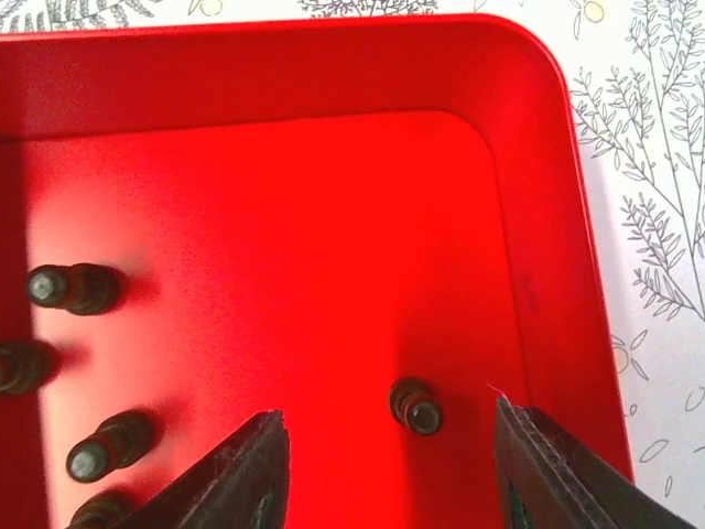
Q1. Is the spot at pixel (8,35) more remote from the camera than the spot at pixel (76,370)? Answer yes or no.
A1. No

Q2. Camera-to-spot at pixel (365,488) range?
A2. Roughly 14.9 centimetres

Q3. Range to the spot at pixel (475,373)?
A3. Roughly 15.4 centimetres

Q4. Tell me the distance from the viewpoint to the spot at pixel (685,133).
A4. Roughly 17.0 centimetres

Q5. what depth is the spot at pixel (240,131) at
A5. Roughly 15.8 centimetres

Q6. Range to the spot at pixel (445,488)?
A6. Roughly 15.0 centimetres

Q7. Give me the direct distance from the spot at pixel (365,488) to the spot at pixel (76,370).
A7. Roughly 9.6 centimetres

